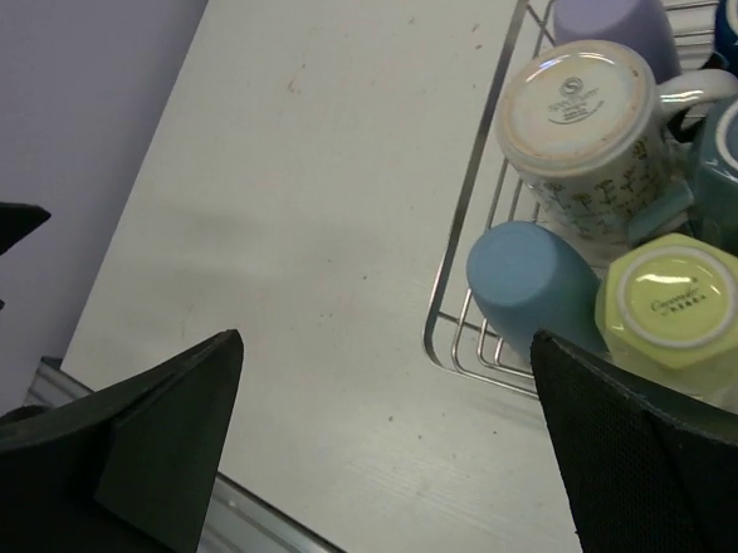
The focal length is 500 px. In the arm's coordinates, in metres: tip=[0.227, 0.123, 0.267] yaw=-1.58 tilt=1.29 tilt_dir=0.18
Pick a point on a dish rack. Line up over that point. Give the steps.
Dish rack: at (460, 321)
Going straight down, the gripper lands at: (580, 391)
Gap right in the picture ≈ -0.074 m
Gap up in the picture ≈ 0.053 m
Picture right, in the arm's axes = (cos(yaw), sin(yaw)) = (cos(-1.58), sin(-1.58)) = (-0.009, -1.000)
Picture up, in the arm's axes = (-sin(yaw), cos(yaw)) = (1.000, -0.009)
Move = gap right × picture right + gap up × picture up = -0.074 × (-0.009, -1.000) + 0.053 × (1.000, -0.009) = (0.054, 0.074) m
Target = tip + move = (0.227, 0.123) + (0.054, 0.074) = (0.281, 0.197) m
Distance to move = √(0.054² + 0.074²) = 0.092 m
Lined up before the move (within 0.02 m)? 0.092 ≥ 0.02, so no
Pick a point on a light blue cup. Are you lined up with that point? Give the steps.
Light blue cup: at (531, 282)
Going straight down, the gripper lands at: (580, 391)
Gap right in the picture ≈ 0.009 m (measured parallel to the ground, though from here the point appears left of the landing spot)
Gap up in the picture ≈ 0.045 m
Picture right, in the arm's axes = (cos(yaw), sin(yaw)) = (cos(-1.58), sin(-1.58)) = (-0.009, -1.000)
Picture up, in the arm's axes = (-sin(yaw), cos(yaw)) = (1.000, -0.009)
Move = gap right × picture right + gap up × picture up = 0.009 × (-0.009, -1.000) + 0.045 × (1.000, -0.009) = (0.045, -0.009) m
Target = tip + move = (0.227, 0.123) + (0.045, -0.009) = (0.272, 0.114) m
Distance to move = √(0.045² + (-0.009)²) = 0.046 m
Lined up (within 0.02 m)? 0.046 ≥ 0.02, so no
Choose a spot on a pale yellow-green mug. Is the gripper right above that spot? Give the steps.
Pale yellow-green mug: at (687, 314)
Going straight down, the gripper lands at: (580, 391)
Gap right in the picture ≈ 0.077 m
Gap up in the picture ≈ 0.017 m
Picture right, in the arm's axes = (cos(yaw), sin(yaw)) = (cos(-1.58), sin(-1.58)) = (-0.009, -1.000)
Picture up, in the arm's axes = (-sin(yaw), cos(yaw)) = (1.000, -0.009)
Move = gap right × picture right + gap up × picture up = 0.077 × (-0.009, -1.000) + 0.017 × (1.000, -0.009) = (0.016, -0.077) m
Target = tip + move = (0.227, 0.123) + (0.016, -0.077) = (0.243, 0.046) m
Distance to move = √(0.016² + (-0.077)²) = 0.079 m
Lined up (within 0.02 m)? 0.079 ≥ 0.02, so no
